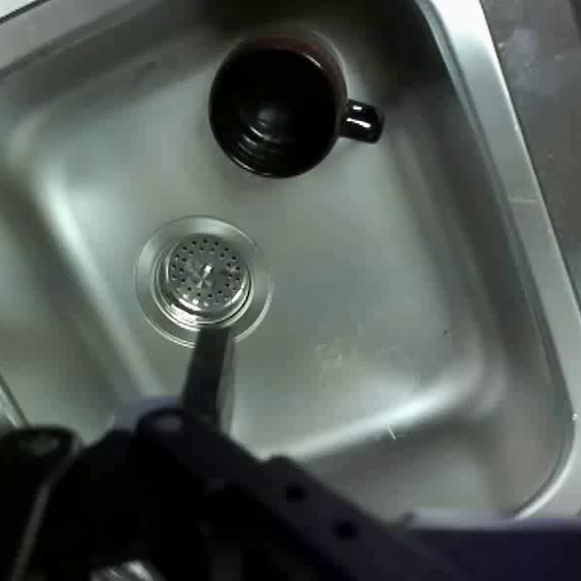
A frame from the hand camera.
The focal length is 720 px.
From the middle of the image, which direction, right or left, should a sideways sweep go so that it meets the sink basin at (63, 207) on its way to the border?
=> left
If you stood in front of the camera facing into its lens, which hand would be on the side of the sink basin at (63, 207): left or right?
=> right
